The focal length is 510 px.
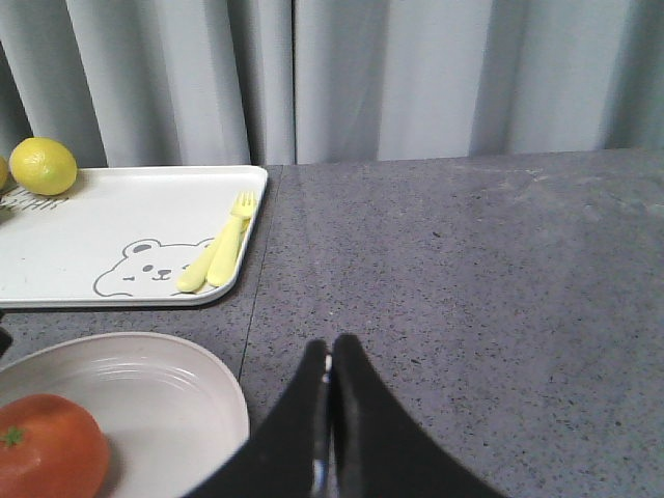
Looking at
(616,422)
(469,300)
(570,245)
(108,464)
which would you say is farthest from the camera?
(570,245)

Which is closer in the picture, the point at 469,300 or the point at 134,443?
the point at 134,443

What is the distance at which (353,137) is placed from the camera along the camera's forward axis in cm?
68.0

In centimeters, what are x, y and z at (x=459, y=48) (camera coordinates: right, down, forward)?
(15.4, -22.3, 60.7)

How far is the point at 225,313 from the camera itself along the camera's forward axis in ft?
1.373

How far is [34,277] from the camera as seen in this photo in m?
0.468

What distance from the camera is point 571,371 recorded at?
0.351 meters

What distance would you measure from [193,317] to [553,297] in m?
0.294

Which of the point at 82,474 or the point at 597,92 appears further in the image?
the point at 597,92

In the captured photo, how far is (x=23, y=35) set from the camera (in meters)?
0.608

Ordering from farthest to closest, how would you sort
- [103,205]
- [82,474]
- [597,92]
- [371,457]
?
[597,92], [103,205], [82,474], [371,457]

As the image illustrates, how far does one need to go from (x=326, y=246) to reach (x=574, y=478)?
0.935 ft

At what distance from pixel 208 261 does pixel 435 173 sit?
1.025 ft

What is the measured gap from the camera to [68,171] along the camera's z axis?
23.43 inches

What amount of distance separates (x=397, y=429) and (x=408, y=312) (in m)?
0.341

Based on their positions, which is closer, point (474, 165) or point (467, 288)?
point (467, 288)

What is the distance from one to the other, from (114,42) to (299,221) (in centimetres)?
31.5

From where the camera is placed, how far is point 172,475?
0.295m

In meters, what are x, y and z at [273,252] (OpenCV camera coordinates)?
(-0.054, 0.015, 0.493)

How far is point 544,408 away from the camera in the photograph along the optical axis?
32.6cm

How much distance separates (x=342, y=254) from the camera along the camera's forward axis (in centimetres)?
48.5

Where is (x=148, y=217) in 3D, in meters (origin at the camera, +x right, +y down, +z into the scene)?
(-0.195, -0.021, 0.557)

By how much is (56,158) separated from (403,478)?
0.620 metres
